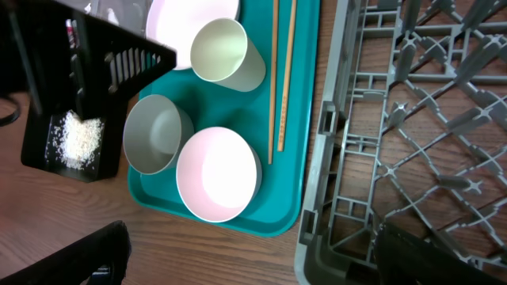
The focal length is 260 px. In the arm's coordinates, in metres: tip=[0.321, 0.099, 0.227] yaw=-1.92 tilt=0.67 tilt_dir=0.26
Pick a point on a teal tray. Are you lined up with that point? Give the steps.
Teal tray: pixel (217, 106)
Where the gripper would land, going straight down: (319, 198)
Gap right in the image ≈ -0.165 m
Gap up in the image ≈ 0.120 m
Image right, in the arm's axes = (cos(yaw), sin(yaw)) = (cos(-1.92), sin(-1.92)) = (-0.342, -0.940)
Image up, in the arm's axes = (-sin(yaw), cos(yaw)) = (0.940, -0.342)
Move = gap right × image right + gap up × image up = -0.165 × (-0.342, -0.940) + 0.120 × (0.940, -0.342) = (0.169, 0.114) m
Goal = tip + move = (0.321, 0.099) + (0.169, 0.114) = (0.490, 0.213) m
Distance to move = √(0.169² + 0.114²) = 0.204 m
Lined up (within 0.02 m)? 0.204 ≥ 0.02, so no
